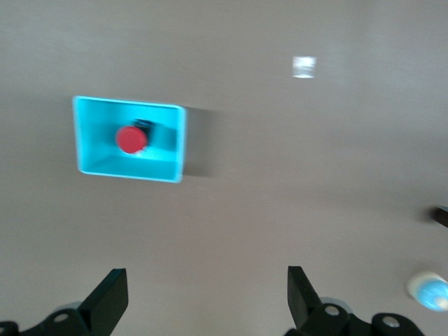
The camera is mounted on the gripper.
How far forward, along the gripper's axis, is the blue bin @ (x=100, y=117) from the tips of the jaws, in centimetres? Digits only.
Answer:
26.2
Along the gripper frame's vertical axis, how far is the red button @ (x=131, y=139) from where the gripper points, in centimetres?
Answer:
8.6 up
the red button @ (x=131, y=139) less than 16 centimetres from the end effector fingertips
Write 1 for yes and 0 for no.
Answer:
0
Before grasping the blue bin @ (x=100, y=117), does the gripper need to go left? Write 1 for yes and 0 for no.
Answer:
1
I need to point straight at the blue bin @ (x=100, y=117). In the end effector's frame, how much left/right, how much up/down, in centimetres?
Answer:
18.3 left, then 12.2 up
